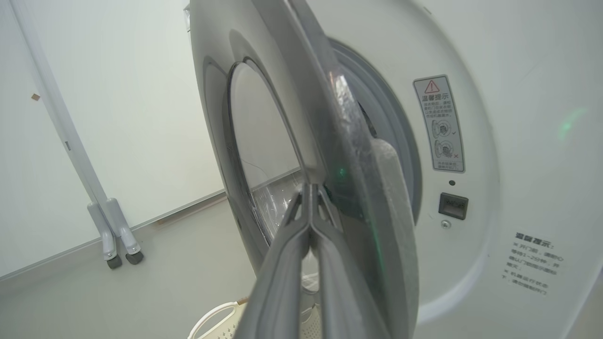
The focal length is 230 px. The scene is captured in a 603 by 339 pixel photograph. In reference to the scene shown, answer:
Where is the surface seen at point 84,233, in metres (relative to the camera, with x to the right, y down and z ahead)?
(-0.999, 0.221, 1.056)

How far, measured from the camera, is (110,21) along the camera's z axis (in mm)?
906

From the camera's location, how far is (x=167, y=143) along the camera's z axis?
1.122 metres

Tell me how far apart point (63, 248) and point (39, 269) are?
185mm

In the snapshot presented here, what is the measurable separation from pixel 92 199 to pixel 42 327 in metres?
0.520

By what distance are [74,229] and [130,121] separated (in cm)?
55.4

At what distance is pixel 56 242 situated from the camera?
100.6 centimetres

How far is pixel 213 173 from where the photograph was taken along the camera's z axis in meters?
1.255

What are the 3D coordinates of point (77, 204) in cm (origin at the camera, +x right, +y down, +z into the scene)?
(-99.0, 8.5, 101.6)

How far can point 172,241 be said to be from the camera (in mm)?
1138

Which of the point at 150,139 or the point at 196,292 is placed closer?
the point at 196,292

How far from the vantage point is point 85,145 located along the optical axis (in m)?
0.977

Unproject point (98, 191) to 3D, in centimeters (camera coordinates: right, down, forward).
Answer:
(-91.5, 2.8, 104.1)

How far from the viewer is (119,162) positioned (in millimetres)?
1053

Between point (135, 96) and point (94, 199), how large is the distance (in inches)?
19.96

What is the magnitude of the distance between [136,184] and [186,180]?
21.8 cm

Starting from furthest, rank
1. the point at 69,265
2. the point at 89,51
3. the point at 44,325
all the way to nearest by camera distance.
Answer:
the point at 69,265, the point at 89,51, the point at 44,325

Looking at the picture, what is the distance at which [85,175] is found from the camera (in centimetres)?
100.5

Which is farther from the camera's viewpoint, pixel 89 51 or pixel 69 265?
pixel 69 265

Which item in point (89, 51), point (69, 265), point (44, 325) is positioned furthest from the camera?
point (69, 265)

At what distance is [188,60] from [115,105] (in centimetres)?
37.3

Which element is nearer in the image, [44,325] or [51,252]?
[44,325]

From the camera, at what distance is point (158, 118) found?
1.077 metres
